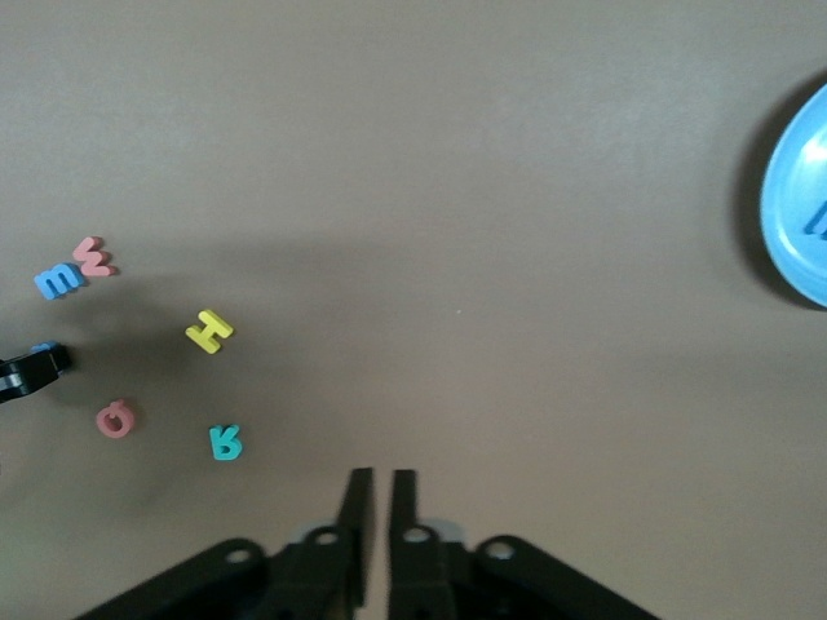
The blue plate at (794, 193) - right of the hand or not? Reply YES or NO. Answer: YES.
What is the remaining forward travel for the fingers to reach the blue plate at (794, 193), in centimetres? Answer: 23.5 centimetres.
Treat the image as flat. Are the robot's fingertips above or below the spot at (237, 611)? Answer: Above.
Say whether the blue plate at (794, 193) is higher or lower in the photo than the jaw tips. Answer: Higher.
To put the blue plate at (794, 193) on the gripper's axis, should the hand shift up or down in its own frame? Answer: Up.
